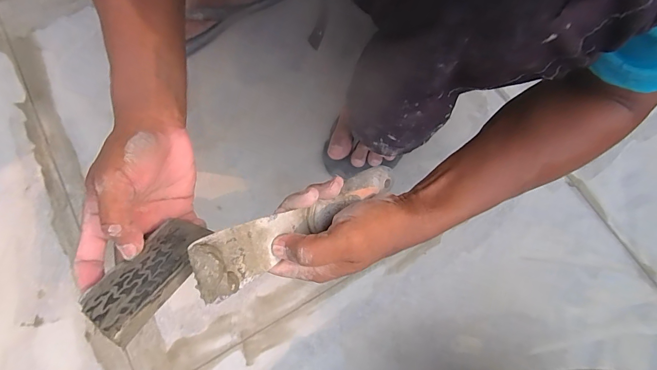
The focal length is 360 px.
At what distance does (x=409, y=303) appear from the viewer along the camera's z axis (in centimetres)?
42.7

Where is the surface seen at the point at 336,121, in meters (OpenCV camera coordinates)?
(0.010, -0.086, 0.492)

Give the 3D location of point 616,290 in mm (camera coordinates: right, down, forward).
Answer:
(361, 132, 448)

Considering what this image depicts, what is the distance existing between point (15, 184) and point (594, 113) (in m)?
0.647

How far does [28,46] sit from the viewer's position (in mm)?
531

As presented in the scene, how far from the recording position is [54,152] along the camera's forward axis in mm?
485

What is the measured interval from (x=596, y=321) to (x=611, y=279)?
56 millimetres

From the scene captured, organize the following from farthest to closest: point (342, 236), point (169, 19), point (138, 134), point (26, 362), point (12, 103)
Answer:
point (12, 103) → point (26, 362) → point (169, 19) → point (138, 134) → point (342, 236)

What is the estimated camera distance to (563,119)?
268 mm

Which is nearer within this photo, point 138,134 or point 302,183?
point 138,134

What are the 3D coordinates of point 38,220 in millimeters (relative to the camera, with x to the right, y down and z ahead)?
(-372, 45, 460)

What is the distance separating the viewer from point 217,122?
49.7cm

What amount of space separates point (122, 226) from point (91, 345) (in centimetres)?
26.3

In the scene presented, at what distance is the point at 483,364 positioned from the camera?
41.6 cm

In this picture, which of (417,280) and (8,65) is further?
(8,65)

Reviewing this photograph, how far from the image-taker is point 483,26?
0.151 meters

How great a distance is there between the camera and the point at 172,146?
0.293 meters

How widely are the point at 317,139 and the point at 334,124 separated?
0.031 m

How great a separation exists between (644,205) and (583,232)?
0.323 ft

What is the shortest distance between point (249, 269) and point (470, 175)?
0.180 metres

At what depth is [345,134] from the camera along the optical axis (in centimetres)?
46.3

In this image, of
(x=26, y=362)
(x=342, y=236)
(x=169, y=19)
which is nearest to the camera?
(x=342, y=236)

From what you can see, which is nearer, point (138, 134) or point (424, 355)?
point (138, 134)
